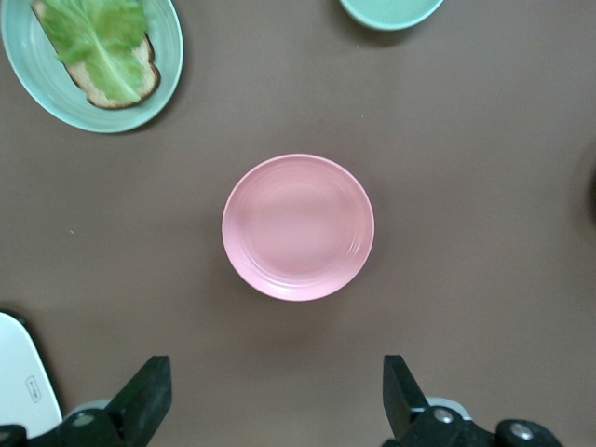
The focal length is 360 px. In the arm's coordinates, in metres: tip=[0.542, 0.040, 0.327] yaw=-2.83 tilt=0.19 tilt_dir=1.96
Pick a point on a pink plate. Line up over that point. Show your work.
Pink plate: at (299, 223)
Where the gripper would land: (288, 205)
Offset right in the image ~ 0.014 m
Offset up in the image ~ -0.025 m
Image right, in the arm's axes = (cos(yaw), sin(yaw)) = (cos(-2.83), sin(-2.83)) = (-0.952, -0.307)
Image up, in the arm's axes = (-sin(yaw), cos(yaw)) = (0.307, -0.952)
Move = offset right * image right + offset up * image up = 0.014 * (-0.952, -0.307) + (-0.025) * (0.307, -0.952) = (-0.021, 0.020) m
Target = tip + move = (0.542, 0.040) + (-0.021, 0.020) = (0.521, 0.060) m
Distance to move = sqrt((-0.021)**2 + 0.020**2) = 0.029 m
Already lined up (within 0.02 m)? 0.029 >= 0.02, so no
